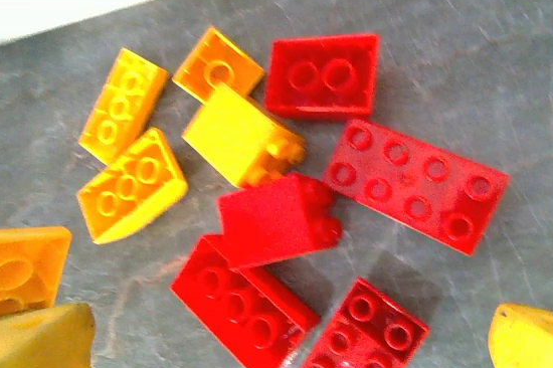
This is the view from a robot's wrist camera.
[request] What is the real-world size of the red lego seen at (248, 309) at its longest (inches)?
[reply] Approx. 2.5 inches
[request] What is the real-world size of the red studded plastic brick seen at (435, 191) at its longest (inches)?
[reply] Approx. 2.5 inches
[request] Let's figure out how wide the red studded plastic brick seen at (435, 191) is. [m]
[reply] Approx. 0.031 meters
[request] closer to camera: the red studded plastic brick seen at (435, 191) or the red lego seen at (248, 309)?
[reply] The red studded plastic brick
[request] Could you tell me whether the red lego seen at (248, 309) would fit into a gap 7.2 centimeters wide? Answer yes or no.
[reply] Yes
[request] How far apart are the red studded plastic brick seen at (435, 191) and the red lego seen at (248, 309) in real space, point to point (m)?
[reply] Approx. 0.092 meters
